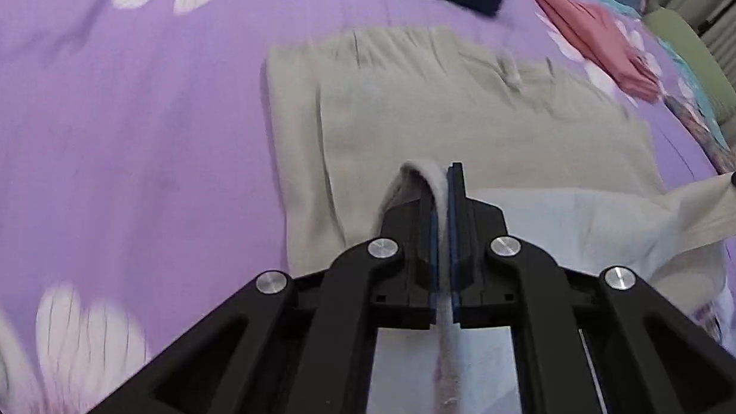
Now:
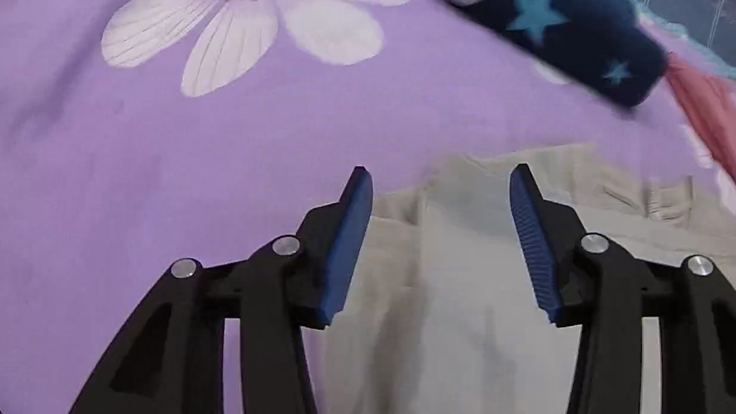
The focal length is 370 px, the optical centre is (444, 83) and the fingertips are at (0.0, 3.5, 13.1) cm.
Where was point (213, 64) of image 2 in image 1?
out of view
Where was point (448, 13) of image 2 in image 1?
out of view
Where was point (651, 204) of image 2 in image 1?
[508, 66]
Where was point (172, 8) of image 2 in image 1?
out of view
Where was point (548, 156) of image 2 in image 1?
[415, 33]
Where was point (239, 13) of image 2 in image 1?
out of view
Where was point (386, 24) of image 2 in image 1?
out of view
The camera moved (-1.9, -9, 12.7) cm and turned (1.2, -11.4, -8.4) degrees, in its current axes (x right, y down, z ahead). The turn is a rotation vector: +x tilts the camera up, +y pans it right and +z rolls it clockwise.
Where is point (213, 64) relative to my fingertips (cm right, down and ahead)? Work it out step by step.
Match in image 1: out of view, so can't triangulate
Depth ~ 18.9 cm
Right of the camera ~ -13.8 cm
Down from the camera ~ -1.1 cm
Offset = (right, down, depth) - fingertips = (-13.8, -1.1, 18.9) - (0.0, 3.5, 13.1) = (-13.8, -4.6, 5.8) cm
Between the fingers? no
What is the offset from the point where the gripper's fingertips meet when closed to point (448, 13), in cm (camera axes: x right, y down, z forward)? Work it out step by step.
Match in image 1: out of view, so can't triangulate
Depth ~ 32.6 cm
Right of the camera = (x - centre x) * depth / focal length = (448 - 444) * 32.6 / 370 = 0.4 cm
Down from the camera = (y - centre y) * depth / focal length = (13 - 83) * 32.6 / 370 = -6.2 cm
Offset = (right, down, depth) - fingertips = (0.4, -6.2, 32.6) - (0.0, 3.5, 13.1) = (0.4, -9.7, 19.5) cm
Between the fingers? no
